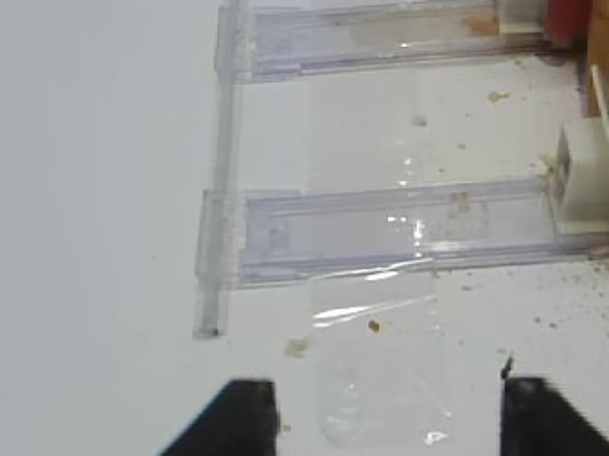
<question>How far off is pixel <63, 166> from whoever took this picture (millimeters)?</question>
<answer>About 364 mm.</answer>
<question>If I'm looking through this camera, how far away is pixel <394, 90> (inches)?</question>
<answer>About 14.3 in.</answer>
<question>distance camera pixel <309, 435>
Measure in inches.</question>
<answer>About 11.2 in.</answer>
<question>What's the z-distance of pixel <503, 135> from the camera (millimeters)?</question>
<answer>About 341 mm.</answer>
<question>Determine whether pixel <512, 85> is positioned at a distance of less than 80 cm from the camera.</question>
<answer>Yep.</answer>
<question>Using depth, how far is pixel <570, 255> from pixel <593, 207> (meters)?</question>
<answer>About 0.021 m.</answer>
